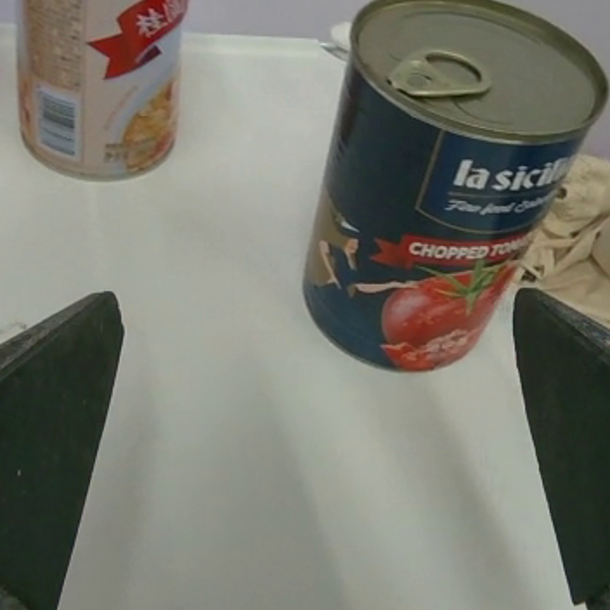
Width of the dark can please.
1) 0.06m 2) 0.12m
1
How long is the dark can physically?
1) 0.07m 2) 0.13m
2
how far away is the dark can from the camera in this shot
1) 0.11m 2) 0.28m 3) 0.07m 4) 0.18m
4
